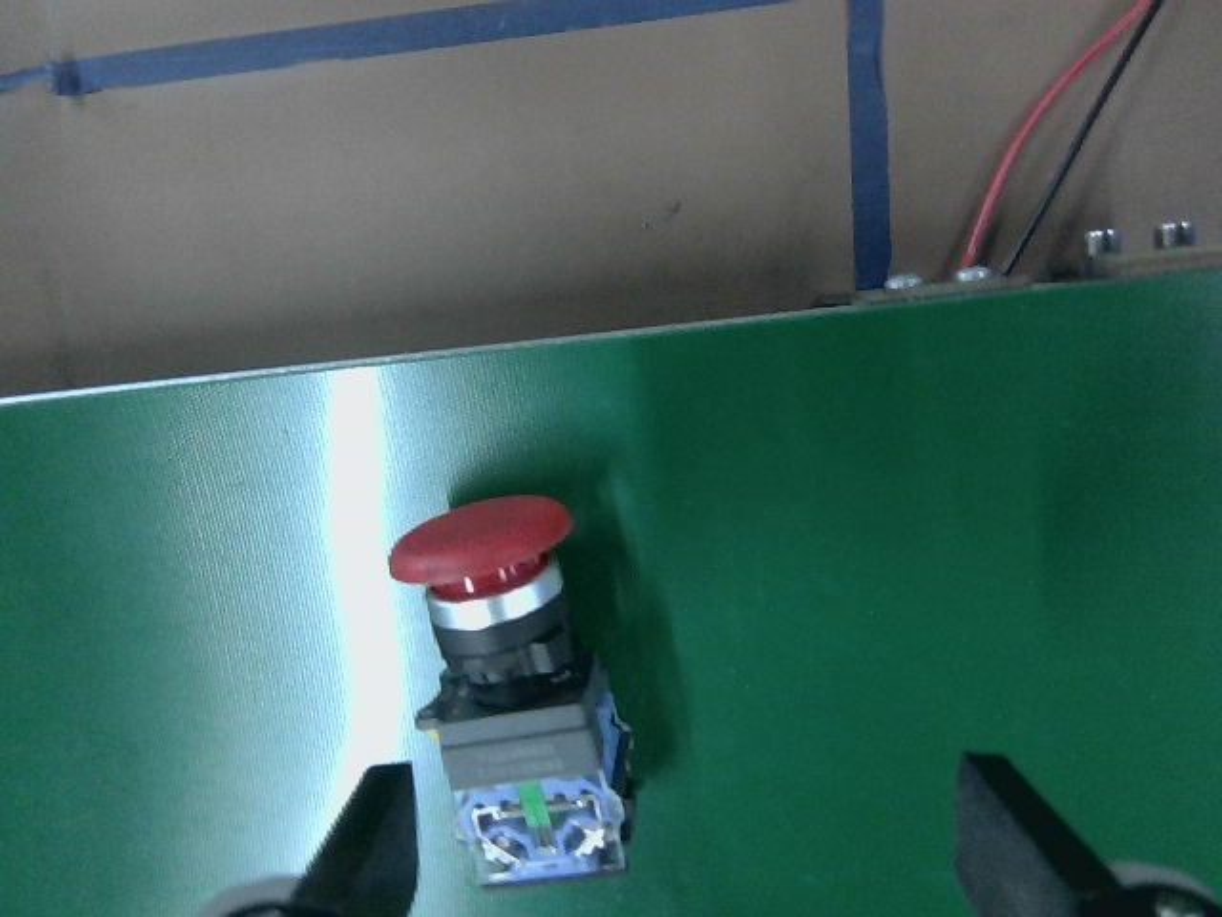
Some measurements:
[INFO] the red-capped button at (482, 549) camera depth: 17 centimetres
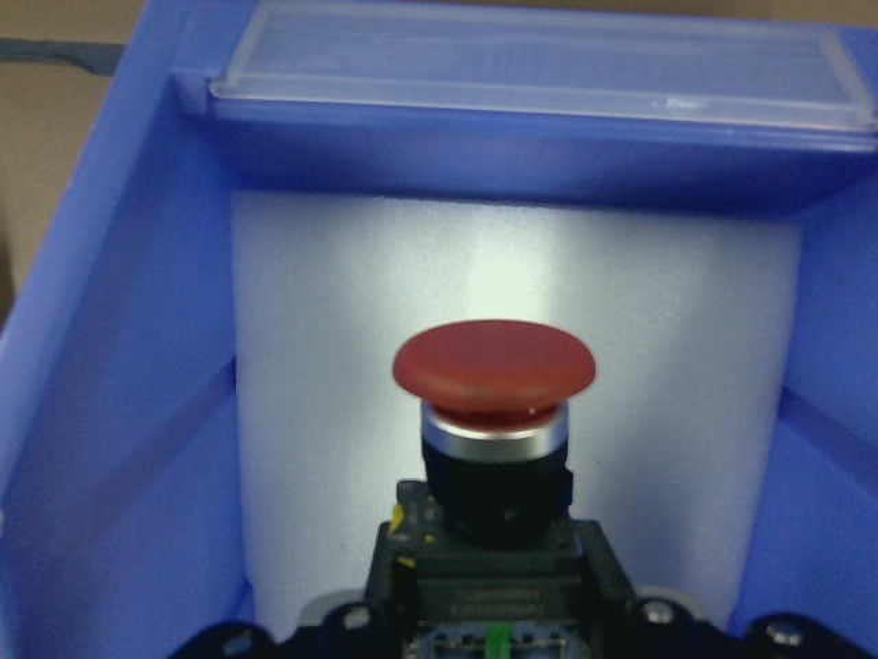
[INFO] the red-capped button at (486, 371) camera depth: 13 centimetres
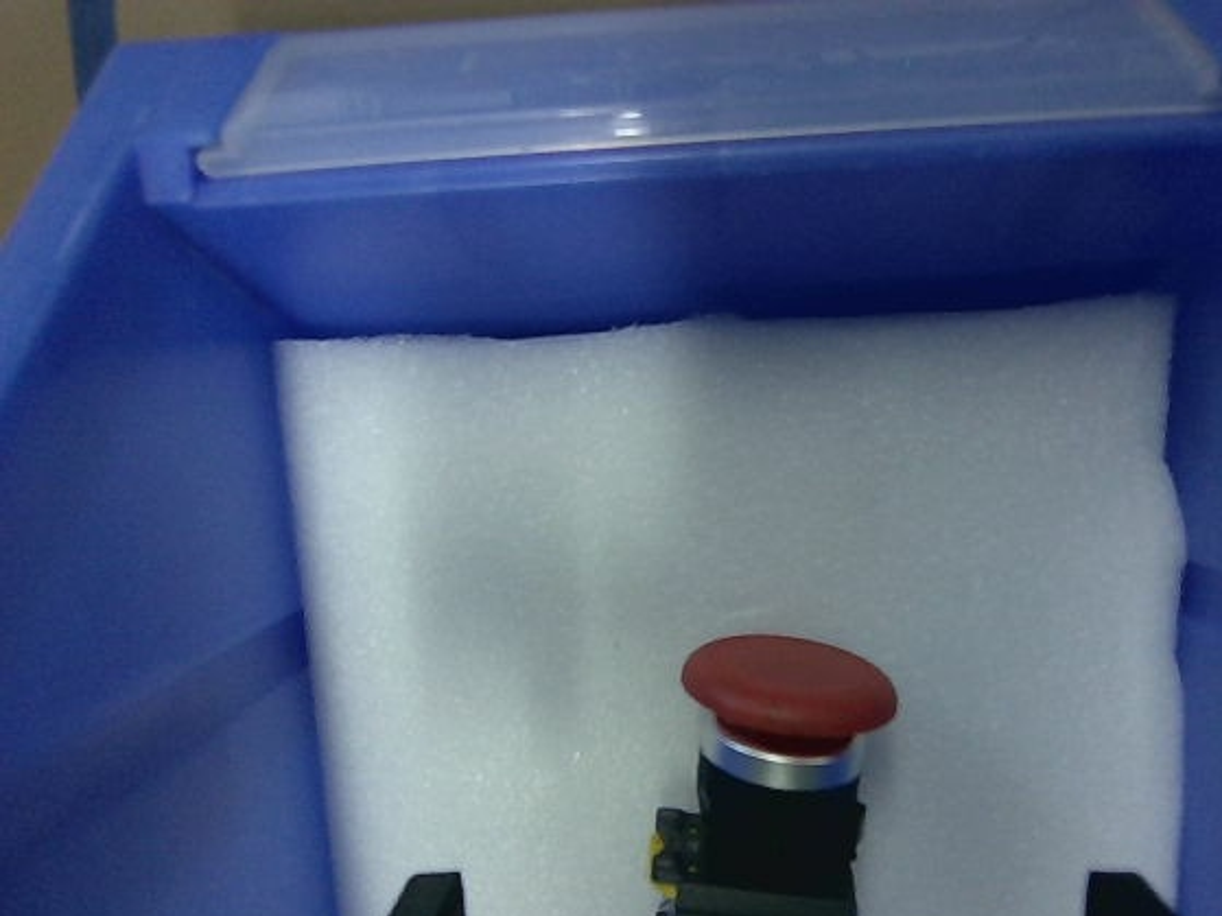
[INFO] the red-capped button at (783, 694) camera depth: 16 centimetres
